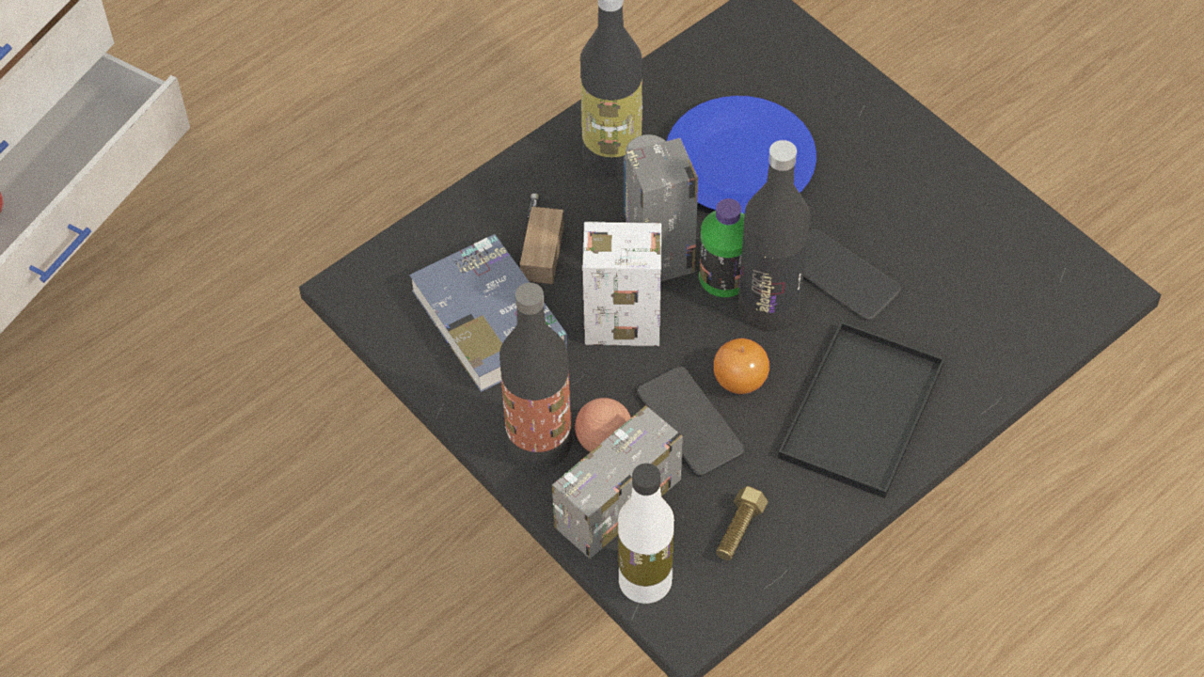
Looking from the camera, how much further away is point column 8, row 359 than the ball at column 599, row 421?
a) 7.3 feet
b) 4.6 feet
c) 2.9 feet
c) 2.9 feet

How far apart, point to point, are point column 541, row 363 and point column 1060, row 472?
a) 3.8 feet
b) 7.8 feet
c) 16.1 feet
d) 33.1 feet
a) 3.8 feet

Could you estimate how far the phone at column 847, row 277 is from the camera?
a) 5.0 feet
b) 8.7 feet
b) 8.7 feet

Guess how far point column 1060, row 472 is from the lens.
a) 45.4 feet
b) 5.1 feet
c) 21.9 feet
d) 10.5 feet
d) 10.5 feet

How far do you reckon the block at column 542, row 244 is from point column 8, row 359?
a) 0.9 feet
b) 1.8 feet
c) 0.5 feet
d) 3.6 feet
d) 3.6 feet

distance camera the box at column 622, row 283
a) 8.2 feet
b) 3.9 feet
a) 8.2 feet

Taking depth into account, what's the distance between the box at column 622, row 283 and the ball at column 599, row 421?
a) 0.5 feet
b) 0.1 feet
c) 0.2 feet
d) 0.3 feet
a) 0.5 feet

